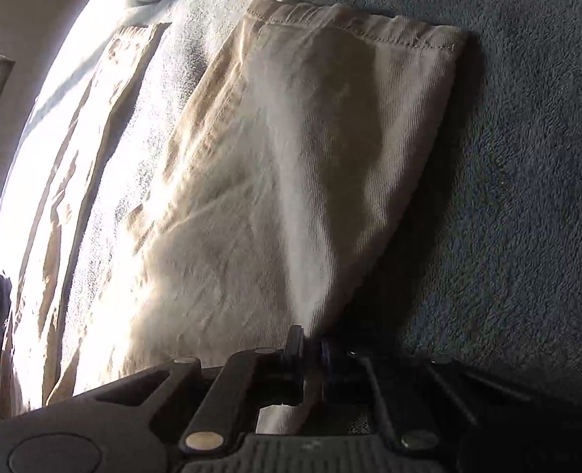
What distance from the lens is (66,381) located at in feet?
0.920

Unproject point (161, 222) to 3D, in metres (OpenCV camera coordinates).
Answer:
(-0.080, -0.009, 0.219)

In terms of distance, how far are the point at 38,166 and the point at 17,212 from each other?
14.7 cm

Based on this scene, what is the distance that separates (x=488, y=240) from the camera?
4.42 inches

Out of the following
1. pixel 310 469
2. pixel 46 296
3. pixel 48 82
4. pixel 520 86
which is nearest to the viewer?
pixel 310 469

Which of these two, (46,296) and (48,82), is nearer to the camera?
(46,296)

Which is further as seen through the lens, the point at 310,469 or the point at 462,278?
the point at 462,278

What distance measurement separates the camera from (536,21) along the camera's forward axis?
4.41 inches

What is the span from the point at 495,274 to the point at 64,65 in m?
0.879

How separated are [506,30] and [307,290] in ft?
0.455

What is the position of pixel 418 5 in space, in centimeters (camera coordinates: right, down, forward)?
(6.2, -11.6, 15.0)

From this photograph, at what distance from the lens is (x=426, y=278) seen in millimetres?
123

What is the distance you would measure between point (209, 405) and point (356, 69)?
0.138m

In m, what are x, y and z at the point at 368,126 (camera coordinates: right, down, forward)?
(0.029, -0.042, 0.134)

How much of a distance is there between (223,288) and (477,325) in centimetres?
11.7

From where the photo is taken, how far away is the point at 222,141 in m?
0.202

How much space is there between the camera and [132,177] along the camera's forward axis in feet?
0.869

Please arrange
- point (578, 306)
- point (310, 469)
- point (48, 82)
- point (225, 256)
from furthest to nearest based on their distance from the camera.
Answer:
point (48, 82) > point (225, 256) > point (578, 306) > point (310, 469)

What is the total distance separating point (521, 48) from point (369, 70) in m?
0.066

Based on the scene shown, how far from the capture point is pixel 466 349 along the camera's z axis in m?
0.109

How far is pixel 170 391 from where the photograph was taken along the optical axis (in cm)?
7.3

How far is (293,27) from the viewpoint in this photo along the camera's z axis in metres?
0.180

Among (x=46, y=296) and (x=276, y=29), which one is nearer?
(x=276, y=29)
